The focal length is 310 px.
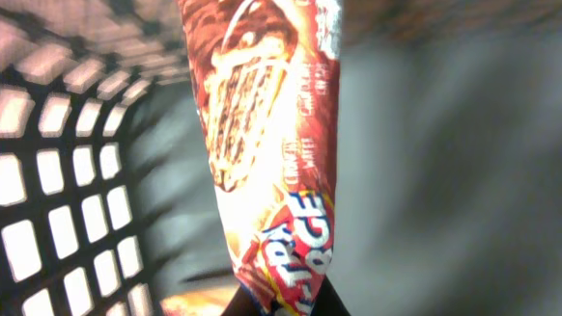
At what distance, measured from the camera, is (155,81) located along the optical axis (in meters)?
0.20

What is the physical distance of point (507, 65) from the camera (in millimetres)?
210

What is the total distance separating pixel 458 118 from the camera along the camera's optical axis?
21.7 cm

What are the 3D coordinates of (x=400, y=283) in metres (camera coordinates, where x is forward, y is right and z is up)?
(0.232, 0.089, -0.094)

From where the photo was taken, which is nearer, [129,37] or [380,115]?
[129,37]

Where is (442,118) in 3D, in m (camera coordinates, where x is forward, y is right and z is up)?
(0.218, 0.113, 0.027)

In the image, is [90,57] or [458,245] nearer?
[90,57]

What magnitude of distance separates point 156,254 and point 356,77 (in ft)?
0.64

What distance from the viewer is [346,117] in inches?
8.67

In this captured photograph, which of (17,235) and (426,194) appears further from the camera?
(426,194)

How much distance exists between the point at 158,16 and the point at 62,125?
0.290ft

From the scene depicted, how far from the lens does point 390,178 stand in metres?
0.23

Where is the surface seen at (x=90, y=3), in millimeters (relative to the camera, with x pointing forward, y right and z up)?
(105, -64, 52)

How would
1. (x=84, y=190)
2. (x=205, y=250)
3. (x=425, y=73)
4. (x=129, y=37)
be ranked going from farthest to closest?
(x=205, y=250)
(x=425, y=73)
(x=84, y=190)
(x=129, y=37)

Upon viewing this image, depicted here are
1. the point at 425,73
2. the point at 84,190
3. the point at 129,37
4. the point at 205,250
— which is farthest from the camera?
the point at 205,250

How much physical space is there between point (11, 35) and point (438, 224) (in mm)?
258

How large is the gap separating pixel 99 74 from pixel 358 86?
15.8 cm

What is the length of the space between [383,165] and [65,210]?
0.20 m

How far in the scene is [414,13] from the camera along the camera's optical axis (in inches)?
6.24

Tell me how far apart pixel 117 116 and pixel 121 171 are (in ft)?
0.13

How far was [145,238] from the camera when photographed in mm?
229

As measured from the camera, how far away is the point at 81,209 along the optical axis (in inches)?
7.04

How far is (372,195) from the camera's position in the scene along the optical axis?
0.743 feet
